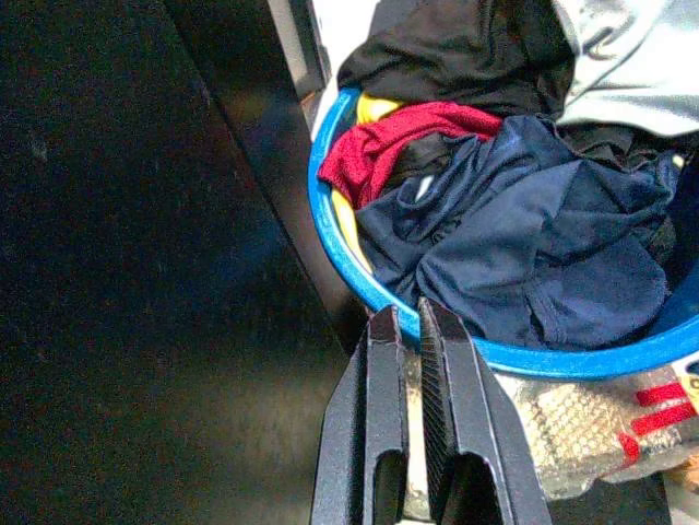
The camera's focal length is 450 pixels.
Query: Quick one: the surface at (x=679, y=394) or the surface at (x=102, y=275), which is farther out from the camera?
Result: surface at (x=679, y=394)
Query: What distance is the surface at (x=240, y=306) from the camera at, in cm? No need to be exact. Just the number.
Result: 25
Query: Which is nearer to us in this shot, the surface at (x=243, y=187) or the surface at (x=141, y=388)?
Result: surface at (x=141, y=388)
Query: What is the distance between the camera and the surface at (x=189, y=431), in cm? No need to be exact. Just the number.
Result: 20
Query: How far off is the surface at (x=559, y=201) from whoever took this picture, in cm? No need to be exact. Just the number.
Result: 28
